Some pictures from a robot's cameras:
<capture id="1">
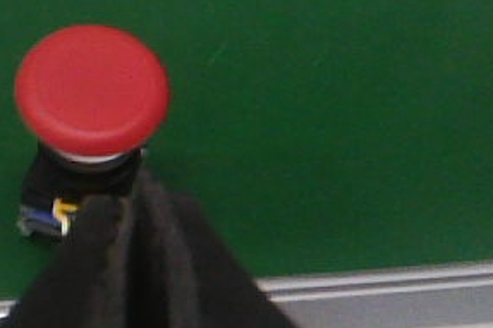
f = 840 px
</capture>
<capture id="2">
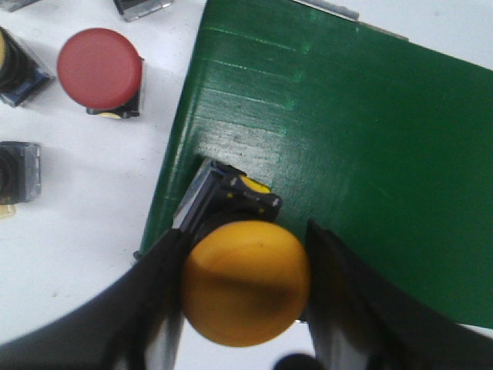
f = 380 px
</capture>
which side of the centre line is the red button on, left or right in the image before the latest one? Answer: left
